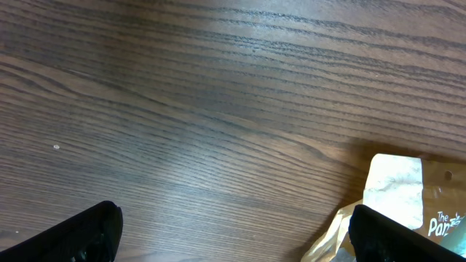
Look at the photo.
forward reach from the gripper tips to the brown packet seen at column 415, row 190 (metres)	0.07
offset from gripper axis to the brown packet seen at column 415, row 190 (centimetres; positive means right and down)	[14, 5]
